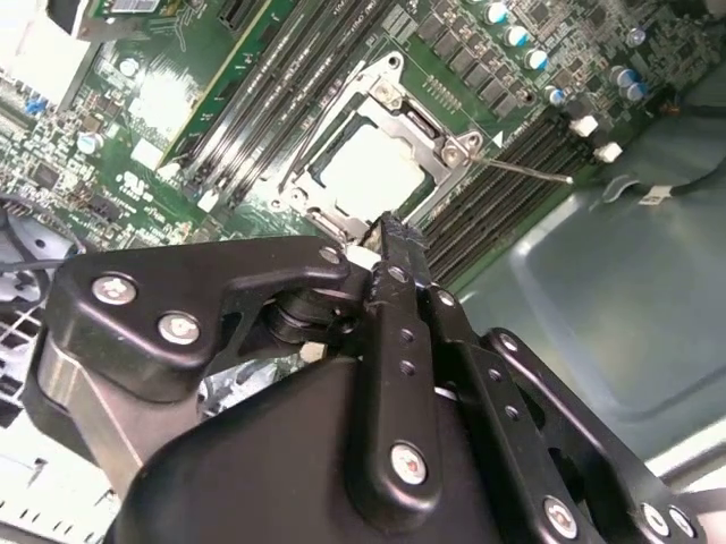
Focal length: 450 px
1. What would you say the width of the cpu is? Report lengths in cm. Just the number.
4.7
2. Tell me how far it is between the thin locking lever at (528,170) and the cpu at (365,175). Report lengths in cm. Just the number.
8.5
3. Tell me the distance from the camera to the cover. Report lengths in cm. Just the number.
22.1
